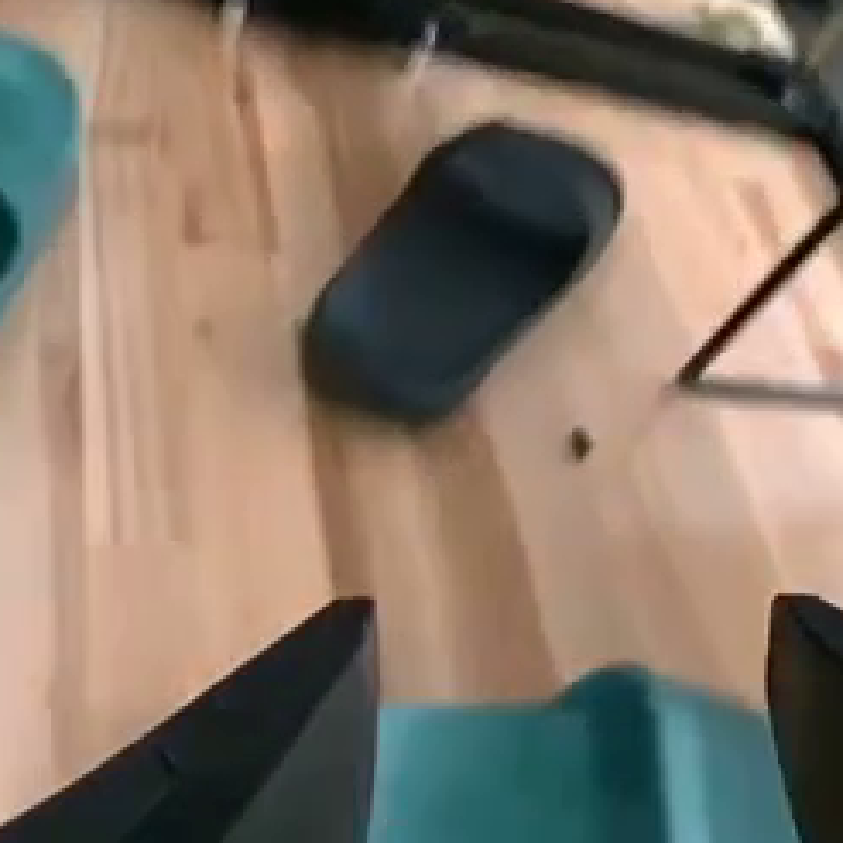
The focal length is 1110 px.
Query: Provide the 3D position vector of the black slide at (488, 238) in the camera's frame, axes x right, y forward, z up, in cm.
Result: (0.3, 53.9, 10.5)
